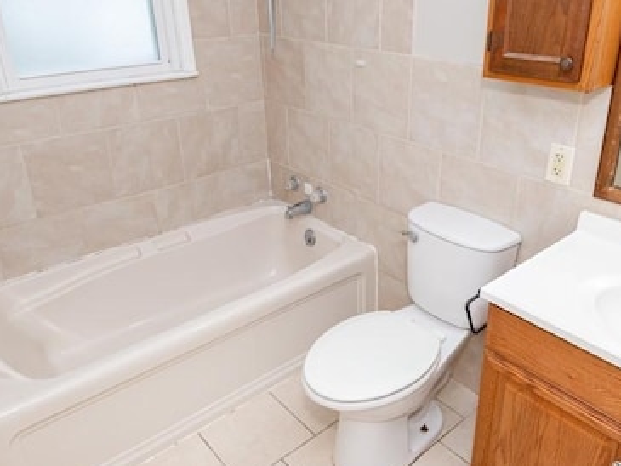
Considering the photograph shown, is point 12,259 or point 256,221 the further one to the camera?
point 256,221

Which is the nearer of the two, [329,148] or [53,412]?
[53,412]

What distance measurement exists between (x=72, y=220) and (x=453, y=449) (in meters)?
1.71

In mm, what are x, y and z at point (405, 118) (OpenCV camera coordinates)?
(350, -421, 1903)

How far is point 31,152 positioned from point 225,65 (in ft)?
2.89

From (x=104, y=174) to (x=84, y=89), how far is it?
0.35 metres

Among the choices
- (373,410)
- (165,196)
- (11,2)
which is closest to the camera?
(373,410)

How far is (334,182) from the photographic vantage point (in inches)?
92.6

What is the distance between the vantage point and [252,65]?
8.21 ft

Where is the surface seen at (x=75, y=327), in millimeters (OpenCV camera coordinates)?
(-949, 378, 2276)

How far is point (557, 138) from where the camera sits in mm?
1473

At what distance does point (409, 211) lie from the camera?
2.00m

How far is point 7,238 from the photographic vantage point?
2129 millimetres

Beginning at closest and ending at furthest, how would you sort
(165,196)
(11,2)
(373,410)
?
(373,410)
(11,2)
(165,196)

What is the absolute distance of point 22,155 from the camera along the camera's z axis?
2.06m

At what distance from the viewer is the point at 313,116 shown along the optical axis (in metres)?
2.33

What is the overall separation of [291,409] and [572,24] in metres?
1.62

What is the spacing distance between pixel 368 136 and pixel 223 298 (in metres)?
1.09

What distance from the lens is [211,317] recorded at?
6.32 feet

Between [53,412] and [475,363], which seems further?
[475,363]

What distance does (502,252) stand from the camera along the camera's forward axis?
163 cm

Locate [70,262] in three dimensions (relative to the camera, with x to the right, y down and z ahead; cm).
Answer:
(-99, 12, 230)

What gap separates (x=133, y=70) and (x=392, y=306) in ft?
4.83
